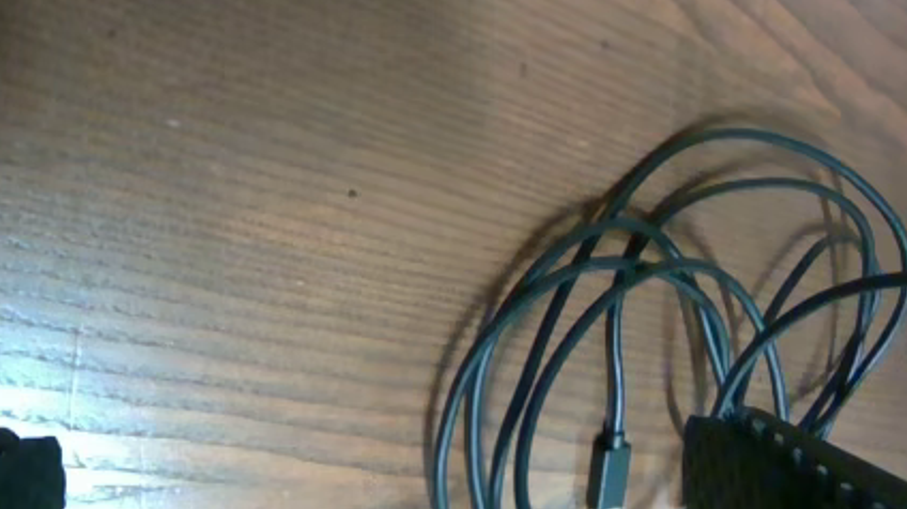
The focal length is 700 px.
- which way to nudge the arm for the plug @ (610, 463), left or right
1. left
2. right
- 2
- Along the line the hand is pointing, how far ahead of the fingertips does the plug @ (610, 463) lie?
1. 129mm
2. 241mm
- 1
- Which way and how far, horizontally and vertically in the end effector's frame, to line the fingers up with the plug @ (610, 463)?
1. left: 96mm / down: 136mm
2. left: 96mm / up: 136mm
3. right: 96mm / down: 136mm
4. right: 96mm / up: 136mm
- 3
